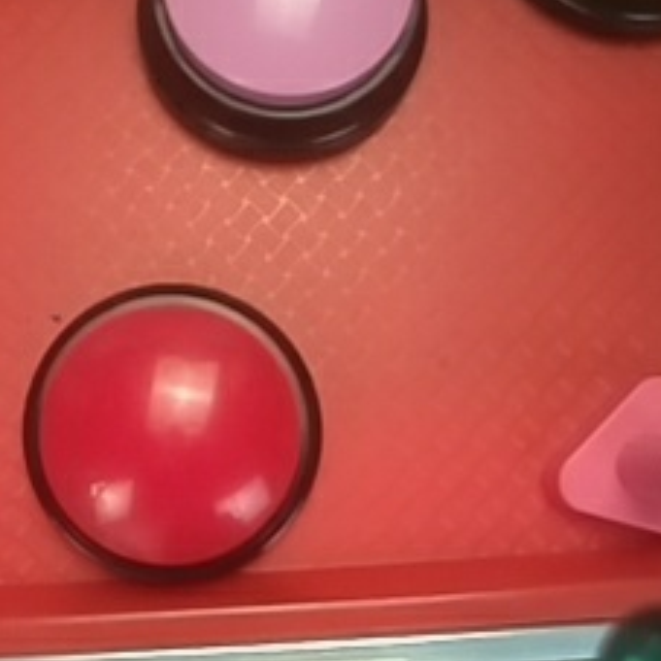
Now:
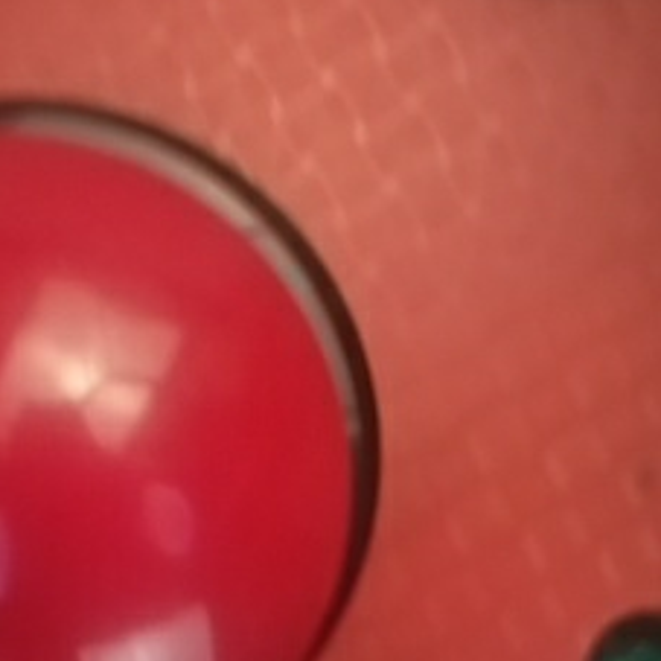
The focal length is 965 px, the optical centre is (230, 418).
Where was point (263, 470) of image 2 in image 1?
[260, 399]
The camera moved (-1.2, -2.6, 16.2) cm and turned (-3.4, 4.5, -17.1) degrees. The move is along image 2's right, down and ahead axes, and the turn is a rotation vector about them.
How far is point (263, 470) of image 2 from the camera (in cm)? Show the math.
In image 1: (260, 399)
Lens distortion: small
With the camera's turn undone = (260, 399) rotated by (3.4, -4.5, 17.1) degrees = (198, 341)
Parallax in y = 341 − 470 = -129 px
Pixels from centre = 341 − 418 = -77 px
Depth = (focal length × move down − pixels from centre × move ahead) / parallax = (965 × (-2.6) − (-77) × 16.2) / (-129) = (-2509 − (-1247.4)) / (-129) = -1261.6 / (-129) = 9.8 cm
